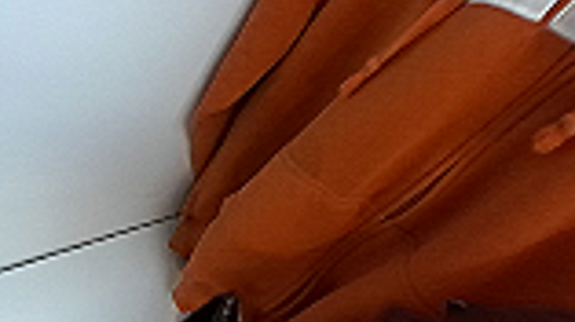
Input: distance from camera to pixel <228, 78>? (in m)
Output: around 0.365 m
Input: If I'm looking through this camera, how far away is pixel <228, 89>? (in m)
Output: around 0.369 m
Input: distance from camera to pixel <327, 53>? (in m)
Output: around 0.335 m
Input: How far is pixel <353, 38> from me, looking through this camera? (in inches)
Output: around 12.5 in
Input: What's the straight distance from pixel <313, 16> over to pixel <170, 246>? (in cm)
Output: around 40.6 cm
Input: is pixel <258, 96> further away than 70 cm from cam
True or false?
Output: false
